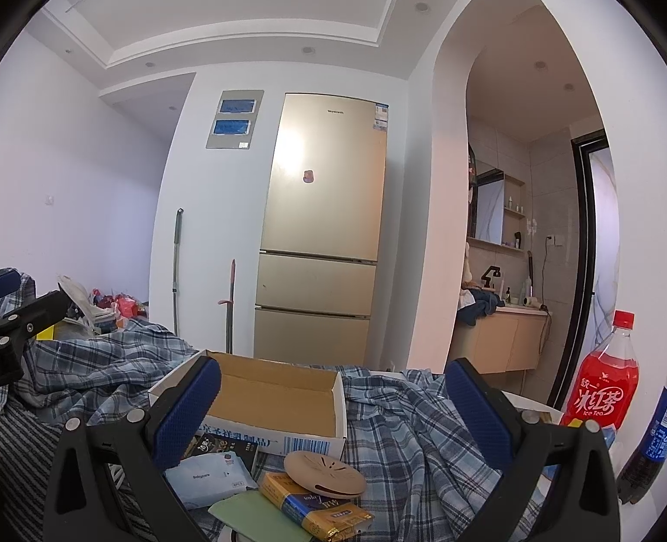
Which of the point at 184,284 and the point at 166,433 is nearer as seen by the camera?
the point at 166,433

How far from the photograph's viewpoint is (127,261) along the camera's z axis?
2.61 meters

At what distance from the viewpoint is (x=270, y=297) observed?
3.806 feet

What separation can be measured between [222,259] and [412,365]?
131.8 centimetres

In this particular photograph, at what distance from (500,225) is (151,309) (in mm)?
2714

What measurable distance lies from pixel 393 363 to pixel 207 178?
1.71 metres

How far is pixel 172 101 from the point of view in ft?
6.57

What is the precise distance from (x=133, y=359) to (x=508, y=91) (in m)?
2.37

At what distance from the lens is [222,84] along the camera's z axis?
5.114 ft

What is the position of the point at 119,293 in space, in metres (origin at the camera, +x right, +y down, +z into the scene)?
(-2.640, 0.252, 2.491)

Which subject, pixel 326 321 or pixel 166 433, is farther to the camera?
pixel 326 321

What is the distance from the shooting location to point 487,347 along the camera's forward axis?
1324 millimetres

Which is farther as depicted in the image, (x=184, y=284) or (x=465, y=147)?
(x=184, y=284)

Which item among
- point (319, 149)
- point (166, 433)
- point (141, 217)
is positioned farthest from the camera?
point (141, 217)

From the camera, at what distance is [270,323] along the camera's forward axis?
1.16 metres

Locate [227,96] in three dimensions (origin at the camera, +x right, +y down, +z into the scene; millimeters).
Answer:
(-789, -1318, 1567)

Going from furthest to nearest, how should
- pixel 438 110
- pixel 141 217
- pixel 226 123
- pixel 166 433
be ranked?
pixel 141 217
pixel 226 123
pixel 438 110
pixel 166 433

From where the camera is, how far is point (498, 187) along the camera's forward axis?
177.4 centimetres

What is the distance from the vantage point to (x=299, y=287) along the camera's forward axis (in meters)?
1.17

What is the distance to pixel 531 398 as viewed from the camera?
4.806ft

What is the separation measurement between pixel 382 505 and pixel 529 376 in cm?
212.6

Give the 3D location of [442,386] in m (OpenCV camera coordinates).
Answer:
(0.200, 0.210, 0.425)

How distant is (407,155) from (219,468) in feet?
6.17
